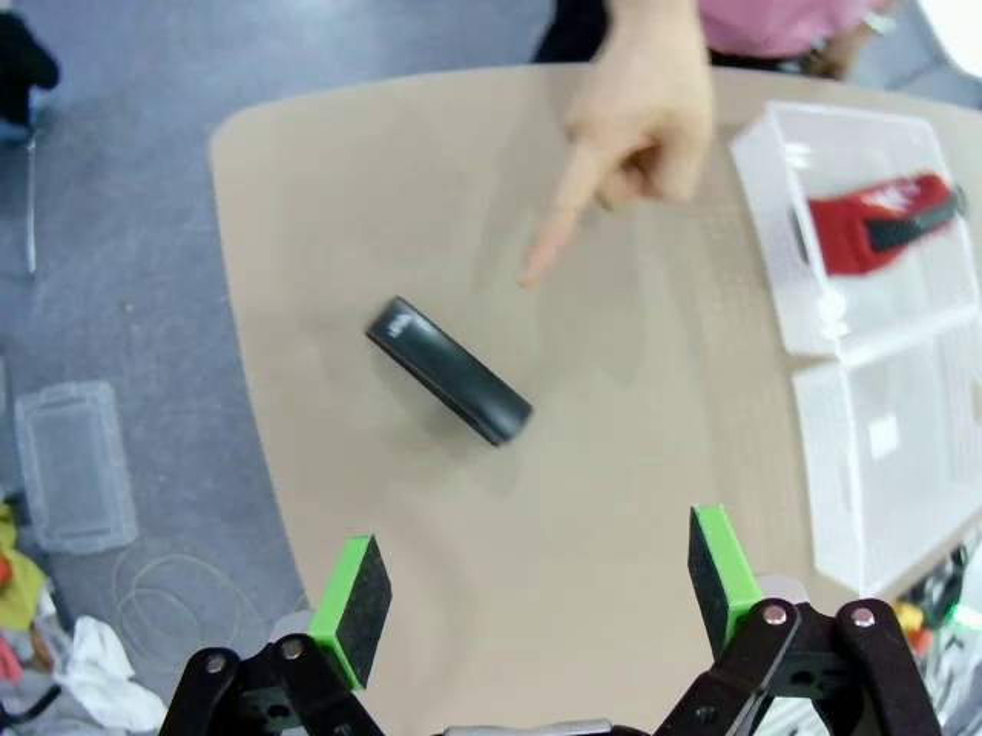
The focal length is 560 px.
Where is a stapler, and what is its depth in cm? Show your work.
Location: (448, 370)
Opposite edges: (379, 312), (520, 432)
Size in the image = √((520 − 379)² + (432 − 312)²) = 185 px
Physical size ≈ 11.4 cm
Distance from the camera = focal length × physical size / size in the image = 560 × 11.4 / 185 = 34.5 cm
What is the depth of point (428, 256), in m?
0.380
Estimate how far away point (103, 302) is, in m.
1.099
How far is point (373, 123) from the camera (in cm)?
37.1
